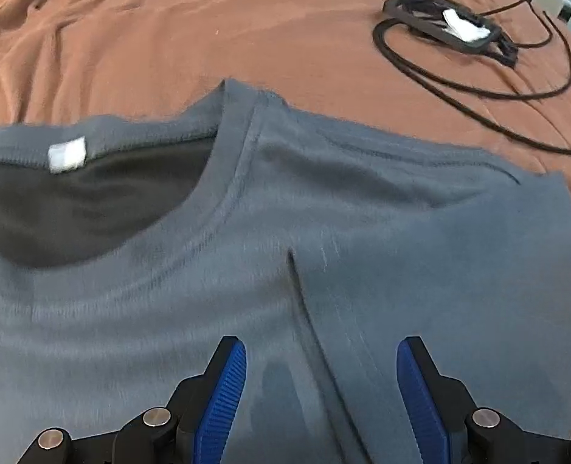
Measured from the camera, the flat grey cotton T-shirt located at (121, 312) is 14.0 centimetres away.
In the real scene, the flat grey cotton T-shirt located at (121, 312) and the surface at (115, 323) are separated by 0.5 centimetres, point to point.
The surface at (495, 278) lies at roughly 15.9 centimetres from the camera.
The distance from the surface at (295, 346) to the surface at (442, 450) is 8.2 centimetres.
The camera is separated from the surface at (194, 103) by 18.7 centimetres.
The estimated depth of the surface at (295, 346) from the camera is 14.1 centimetres.
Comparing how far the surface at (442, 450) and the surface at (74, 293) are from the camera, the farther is the surface at (74, 293).
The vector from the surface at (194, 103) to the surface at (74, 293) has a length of 11.2 centimetres.
